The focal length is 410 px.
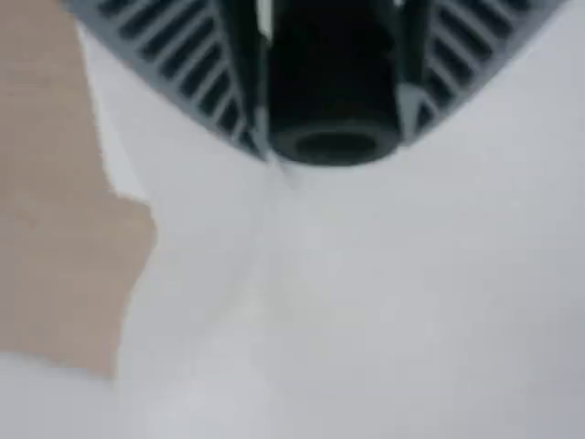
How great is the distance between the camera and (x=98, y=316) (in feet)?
0.884

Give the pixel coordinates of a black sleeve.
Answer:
[334,91]

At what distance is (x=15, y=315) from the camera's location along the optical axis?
27.1 centimetres
